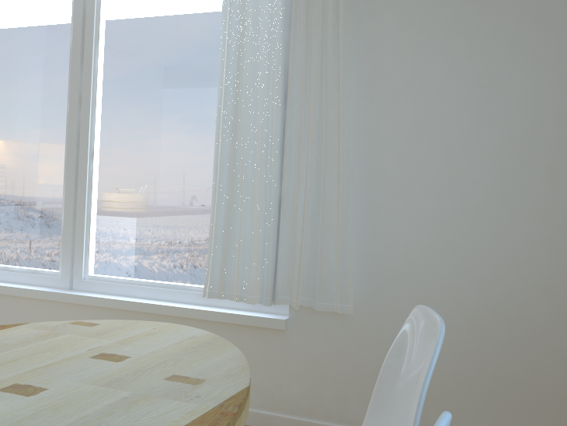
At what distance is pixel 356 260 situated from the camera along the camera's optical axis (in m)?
3.30

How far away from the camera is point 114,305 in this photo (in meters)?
3.73

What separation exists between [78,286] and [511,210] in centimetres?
238

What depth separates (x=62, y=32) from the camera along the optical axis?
13.1 ft

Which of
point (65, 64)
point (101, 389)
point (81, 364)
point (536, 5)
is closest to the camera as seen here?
point (101, 389)

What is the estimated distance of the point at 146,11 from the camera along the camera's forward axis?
379 centimetres

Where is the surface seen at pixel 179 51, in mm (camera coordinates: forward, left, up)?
(3719, 577, 890)

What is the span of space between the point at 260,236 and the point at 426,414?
1085mm

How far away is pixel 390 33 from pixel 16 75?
2.35 m

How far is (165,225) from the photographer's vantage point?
12.4 feet

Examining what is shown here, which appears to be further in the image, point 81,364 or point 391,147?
point 391,147

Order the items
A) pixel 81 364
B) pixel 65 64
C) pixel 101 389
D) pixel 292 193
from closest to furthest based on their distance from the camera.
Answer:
1. pixel 101 389
2. pixel 81 364
3. pixel 292 193
4. pixel 65 64

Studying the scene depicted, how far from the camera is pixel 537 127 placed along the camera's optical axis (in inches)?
118

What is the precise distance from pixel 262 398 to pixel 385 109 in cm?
154

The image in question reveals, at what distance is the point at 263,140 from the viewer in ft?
10.9

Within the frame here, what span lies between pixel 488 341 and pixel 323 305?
2.40 ft

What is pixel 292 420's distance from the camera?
11.2 feet

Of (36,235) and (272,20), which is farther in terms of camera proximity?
(36,235)

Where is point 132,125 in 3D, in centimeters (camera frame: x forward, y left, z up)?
(384, 86, 49)

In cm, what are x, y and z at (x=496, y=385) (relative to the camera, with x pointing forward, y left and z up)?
(309, -91, -73)

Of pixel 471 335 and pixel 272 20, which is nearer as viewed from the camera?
pixel 471 335

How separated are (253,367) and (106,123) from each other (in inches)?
62.9

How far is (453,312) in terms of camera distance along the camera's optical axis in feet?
10.3
